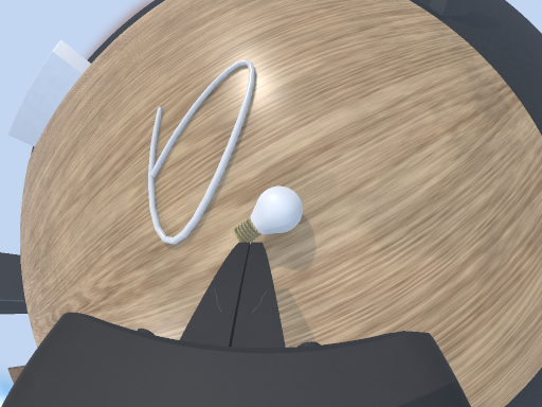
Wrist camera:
Distance of the bulb at pixel column 271, row 214 from the lens?
About 101 millimetres
From the bulb at pixel column 271, row 214, how far is pixel column 319, row 173?
About 44 millimetres
What is the depth value of pixel column 228, row 125?
About 149 millimetres
Taking depth into account, what's the distance between pixel column 200, row 118 and pixel column 82, row 60?
About 1410 millimetres
Roughly how much farther back than pixel column 299, row 239 is pixel column 75, row 190?
About 82 millimetres
